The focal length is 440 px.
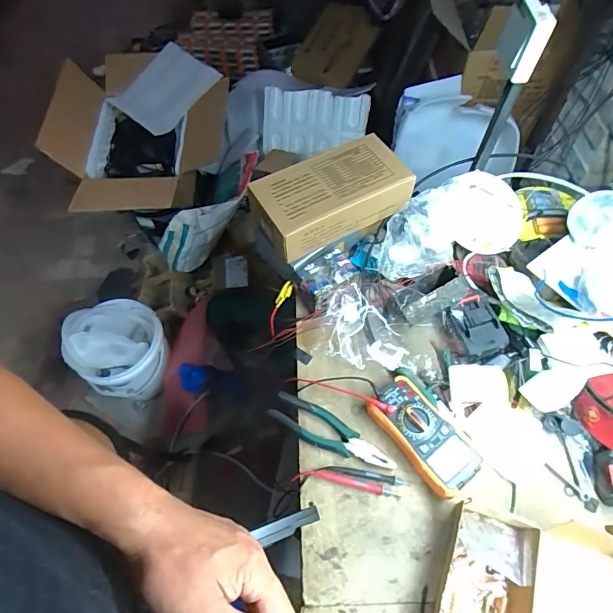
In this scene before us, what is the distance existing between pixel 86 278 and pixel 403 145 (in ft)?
4.171

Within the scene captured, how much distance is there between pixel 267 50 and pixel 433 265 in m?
1.401

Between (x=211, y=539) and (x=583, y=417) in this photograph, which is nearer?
(x=211, y=539)

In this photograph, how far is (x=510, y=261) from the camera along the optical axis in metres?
0.807

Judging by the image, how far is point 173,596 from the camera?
0.285 m

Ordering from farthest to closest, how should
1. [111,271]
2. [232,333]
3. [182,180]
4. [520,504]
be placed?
[111,271]
[232,333]
[182,180]
[520,504]

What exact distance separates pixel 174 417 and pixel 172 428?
0.034 metres

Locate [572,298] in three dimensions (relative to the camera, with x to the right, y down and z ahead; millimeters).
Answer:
(434, -14, 708)

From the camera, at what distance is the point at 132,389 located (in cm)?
128.5

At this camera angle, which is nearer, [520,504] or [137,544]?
[137,544]

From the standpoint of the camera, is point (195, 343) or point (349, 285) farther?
point (195, 343)

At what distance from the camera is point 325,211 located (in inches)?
27.32

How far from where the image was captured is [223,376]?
4.634 feet

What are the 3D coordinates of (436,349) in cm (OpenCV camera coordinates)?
(21.4, 7.2, 71.9)

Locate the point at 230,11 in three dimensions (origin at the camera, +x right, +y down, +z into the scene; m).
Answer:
(-0.342, -1.331, 1.966)

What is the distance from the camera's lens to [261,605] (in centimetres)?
31.0

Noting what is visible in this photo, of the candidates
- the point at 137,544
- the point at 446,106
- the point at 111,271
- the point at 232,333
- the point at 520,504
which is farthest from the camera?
the point at 111,271

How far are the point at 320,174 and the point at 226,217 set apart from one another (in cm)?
69.0

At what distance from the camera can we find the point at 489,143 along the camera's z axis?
77.9 cm

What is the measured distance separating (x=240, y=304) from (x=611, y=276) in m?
1.033

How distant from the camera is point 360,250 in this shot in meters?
0.808

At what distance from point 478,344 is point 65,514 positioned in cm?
59.2

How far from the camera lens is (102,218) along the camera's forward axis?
170.9 centimetres
